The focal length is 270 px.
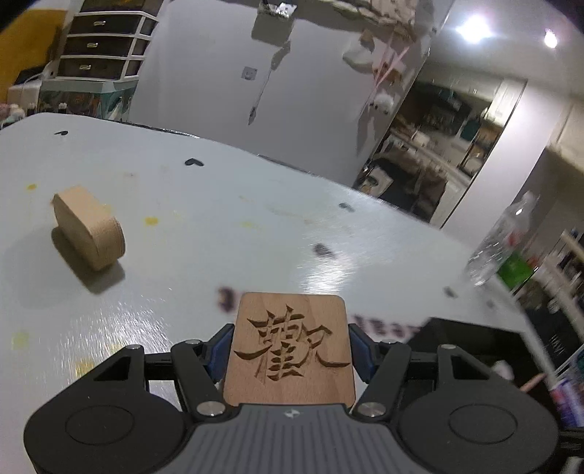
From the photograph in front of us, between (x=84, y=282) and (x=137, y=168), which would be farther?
(x=137, y=168)

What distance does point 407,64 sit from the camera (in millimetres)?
882

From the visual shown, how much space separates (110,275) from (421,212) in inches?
54.52

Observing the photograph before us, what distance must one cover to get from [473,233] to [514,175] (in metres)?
0.547

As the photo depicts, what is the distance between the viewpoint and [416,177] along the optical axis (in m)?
1.168

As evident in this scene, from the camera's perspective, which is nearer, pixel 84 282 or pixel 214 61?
pixel 84 282

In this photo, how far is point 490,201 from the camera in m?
1.521

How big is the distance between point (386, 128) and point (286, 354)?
1281mm

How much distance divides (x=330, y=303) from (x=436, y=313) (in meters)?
0.242

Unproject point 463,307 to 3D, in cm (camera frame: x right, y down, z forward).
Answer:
(27.1, 6.5, 36.7)

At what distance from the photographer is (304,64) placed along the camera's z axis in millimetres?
895

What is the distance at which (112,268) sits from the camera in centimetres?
17.5

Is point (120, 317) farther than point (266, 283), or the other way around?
point (266, 283)

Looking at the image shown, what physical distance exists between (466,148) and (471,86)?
701 millimetres

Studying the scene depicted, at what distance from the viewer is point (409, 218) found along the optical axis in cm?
57.5

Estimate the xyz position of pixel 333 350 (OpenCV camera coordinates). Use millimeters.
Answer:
(20, 39, 121)

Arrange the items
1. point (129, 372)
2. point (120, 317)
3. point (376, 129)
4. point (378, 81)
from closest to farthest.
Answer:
1. point (129, 372)
2. point (120, 317)
3. point (378, 81)
4. point (376, 129)

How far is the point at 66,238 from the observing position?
17.0 cm

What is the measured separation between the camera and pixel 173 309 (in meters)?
0.176

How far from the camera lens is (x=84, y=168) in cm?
24.6

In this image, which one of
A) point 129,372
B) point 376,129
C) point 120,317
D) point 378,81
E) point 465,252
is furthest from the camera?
point 376,129

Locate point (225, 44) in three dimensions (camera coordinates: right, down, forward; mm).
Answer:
(-265, -892, 805)

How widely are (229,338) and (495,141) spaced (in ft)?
8.329
